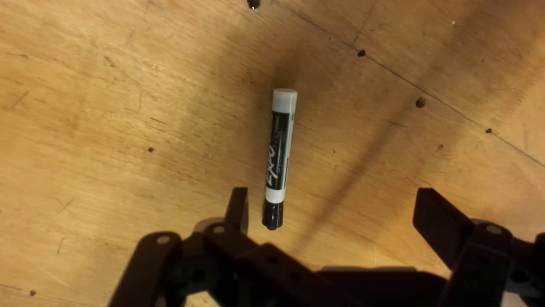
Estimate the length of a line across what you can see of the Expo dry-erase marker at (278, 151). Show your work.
True size ≈ 11.6 cm
Edges: (271, 230), (285, 88)
Size in pixels = √((285 - 271)² + (230 - 88)²) = 143 px
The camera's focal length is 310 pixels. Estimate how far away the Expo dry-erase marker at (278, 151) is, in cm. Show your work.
Distance from the camera = focal length × true size / size in pixels = 310 × 11.6 / 143 = 25.1 cm
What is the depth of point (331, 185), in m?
0.275
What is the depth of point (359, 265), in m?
0.315
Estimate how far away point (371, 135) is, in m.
0.264
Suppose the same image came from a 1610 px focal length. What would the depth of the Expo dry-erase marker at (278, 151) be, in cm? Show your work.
Distance from the camera = focal length × true size / size in pixels = 1610 × 11.6 / 143 = 130.6 cm
